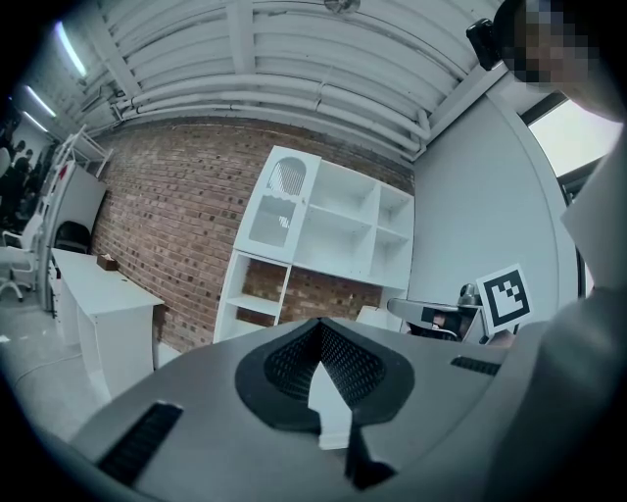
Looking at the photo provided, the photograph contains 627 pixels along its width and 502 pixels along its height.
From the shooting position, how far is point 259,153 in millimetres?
1091

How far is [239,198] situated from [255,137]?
25.48 inches

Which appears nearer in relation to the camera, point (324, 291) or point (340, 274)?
point (340, 274)

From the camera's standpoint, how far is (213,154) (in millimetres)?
1014

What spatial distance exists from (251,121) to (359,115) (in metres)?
1.035

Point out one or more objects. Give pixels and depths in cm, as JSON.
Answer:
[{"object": "door", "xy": [278, 201], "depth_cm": 73.5}]

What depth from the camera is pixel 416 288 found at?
112.4 cm

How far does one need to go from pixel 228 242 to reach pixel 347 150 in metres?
1.333

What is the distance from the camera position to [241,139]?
1082mm

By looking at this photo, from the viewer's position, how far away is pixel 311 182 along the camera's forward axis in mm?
778

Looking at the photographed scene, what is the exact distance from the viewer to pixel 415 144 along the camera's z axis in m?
1.052

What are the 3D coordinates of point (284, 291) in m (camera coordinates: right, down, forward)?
(-0.150, 0.205, 0.691)

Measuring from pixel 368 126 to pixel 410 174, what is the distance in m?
0.755

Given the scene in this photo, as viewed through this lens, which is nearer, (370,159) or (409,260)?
(409,260)

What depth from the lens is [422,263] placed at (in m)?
1.130

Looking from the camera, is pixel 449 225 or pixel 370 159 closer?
pixel 449 225

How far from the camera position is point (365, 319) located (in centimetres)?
75.1

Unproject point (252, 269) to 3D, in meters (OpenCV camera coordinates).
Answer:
(-0.428, 0.134, 0.947)
